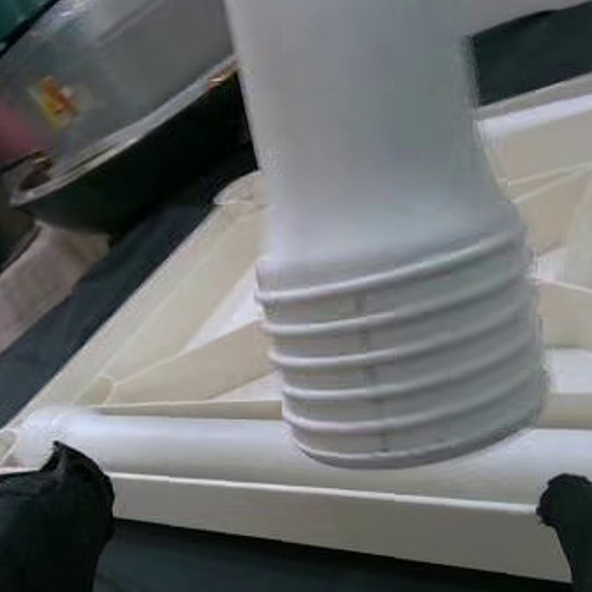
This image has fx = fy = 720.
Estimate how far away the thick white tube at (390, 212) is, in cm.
12.2
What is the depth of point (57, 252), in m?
1.001
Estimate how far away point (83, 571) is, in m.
0.093
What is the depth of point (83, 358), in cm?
47.2
